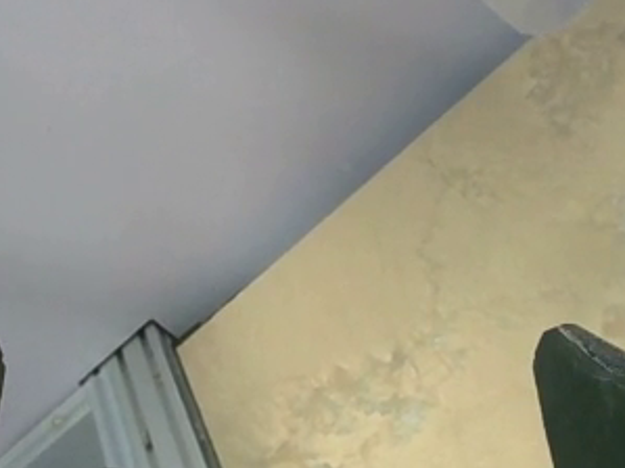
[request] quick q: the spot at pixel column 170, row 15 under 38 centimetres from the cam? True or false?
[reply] false
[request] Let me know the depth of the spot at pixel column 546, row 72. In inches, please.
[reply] Looks like 29.8 inches.
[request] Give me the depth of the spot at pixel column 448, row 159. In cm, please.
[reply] Roughly 76.8 centimetres from the viewpoint.
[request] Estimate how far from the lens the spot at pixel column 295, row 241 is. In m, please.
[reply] I'd say 0.874 metres.
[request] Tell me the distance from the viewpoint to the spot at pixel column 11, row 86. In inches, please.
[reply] That's 27.5 inches.
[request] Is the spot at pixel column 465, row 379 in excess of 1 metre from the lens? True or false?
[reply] false
